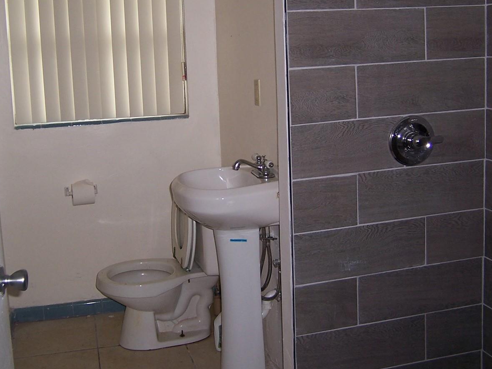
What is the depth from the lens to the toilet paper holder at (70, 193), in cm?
330.4
